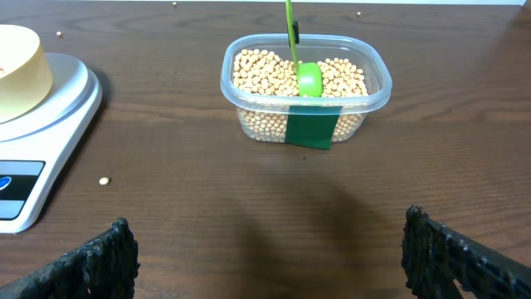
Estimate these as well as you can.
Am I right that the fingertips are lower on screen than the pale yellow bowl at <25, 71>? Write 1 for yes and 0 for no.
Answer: 1.
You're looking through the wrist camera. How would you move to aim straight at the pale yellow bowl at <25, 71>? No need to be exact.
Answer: Left 21 cm; up 3 cm.
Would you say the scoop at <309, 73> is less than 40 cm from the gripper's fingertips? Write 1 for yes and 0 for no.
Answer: 1
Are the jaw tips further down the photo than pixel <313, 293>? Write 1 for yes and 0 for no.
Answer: 0.
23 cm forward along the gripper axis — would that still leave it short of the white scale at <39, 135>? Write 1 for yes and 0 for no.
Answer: 0
